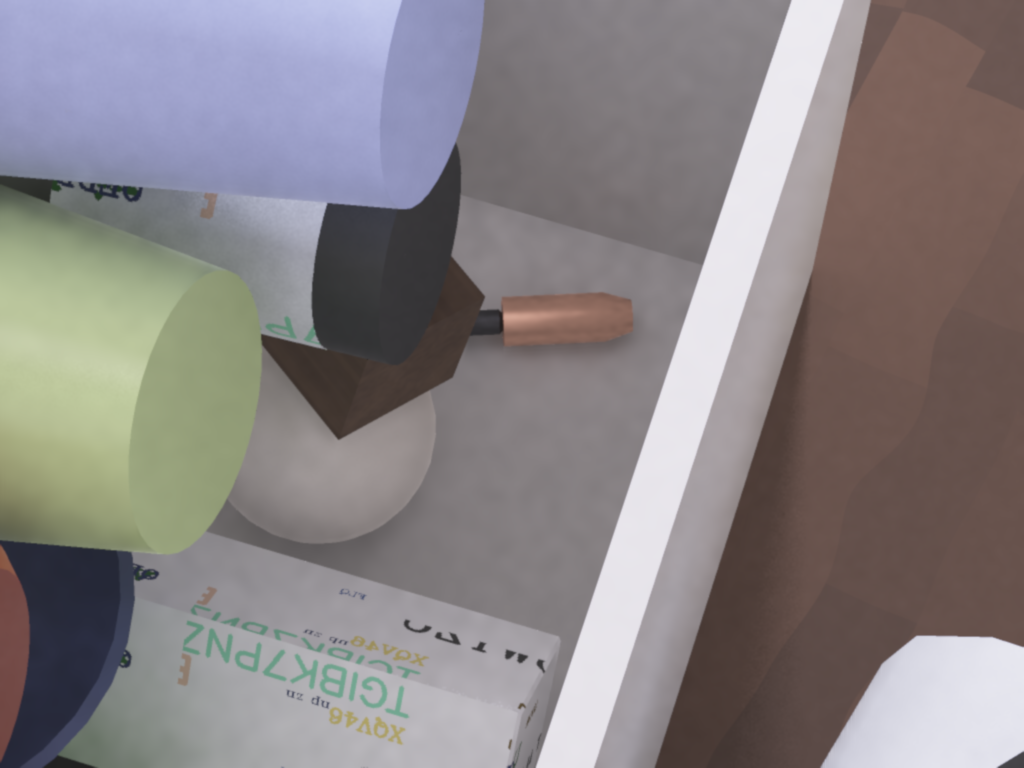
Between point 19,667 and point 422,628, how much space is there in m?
0.130

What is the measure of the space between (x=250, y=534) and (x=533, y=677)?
107mm

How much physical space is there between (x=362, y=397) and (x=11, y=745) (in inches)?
4.54

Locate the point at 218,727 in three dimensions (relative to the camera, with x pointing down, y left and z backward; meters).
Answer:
(0.077, 0.066, -0.742)

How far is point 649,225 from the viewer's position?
0.835 m

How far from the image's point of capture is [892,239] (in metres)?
0.852

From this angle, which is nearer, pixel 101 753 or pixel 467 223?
pixel 101 753

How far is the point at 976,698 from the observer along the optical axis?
0.645 m

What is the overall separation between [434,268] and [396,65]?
0.116 metres

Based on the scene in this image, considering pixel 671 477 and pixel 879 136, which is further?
pixel 879 136

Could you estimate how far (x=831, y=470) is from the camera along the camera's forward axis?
2.701 ft

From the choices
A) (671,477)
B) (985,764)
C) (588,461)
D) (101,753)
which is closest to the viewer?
(671,477)

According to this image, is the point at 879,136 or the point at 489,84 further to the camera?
the point at 879,136

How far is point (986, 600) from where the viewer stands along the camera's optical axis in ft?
2.654

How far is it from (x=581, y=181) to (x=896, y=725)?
0.708 feet

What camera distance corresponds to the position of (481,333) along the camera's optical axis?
2.715ft

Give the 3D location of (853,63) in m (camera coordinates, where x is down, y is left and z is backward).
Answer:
(-0.072, -0.076, -0.739)

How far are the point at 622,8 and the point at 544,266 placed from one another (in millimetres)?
110

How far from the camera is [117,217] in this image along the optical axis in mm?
698

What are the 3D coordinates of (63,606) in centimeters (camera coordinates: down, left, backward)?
(4.8, 9.6, -71.0)

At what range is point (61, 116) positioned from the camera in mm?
624

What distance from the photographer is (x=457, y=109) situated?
0.654 metres

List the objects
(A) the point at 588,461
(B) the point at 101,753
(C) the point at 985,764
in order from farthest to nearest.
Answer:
(A) the point at 588,461 → (B) the point at 101,753 → (C) the point at 985,764
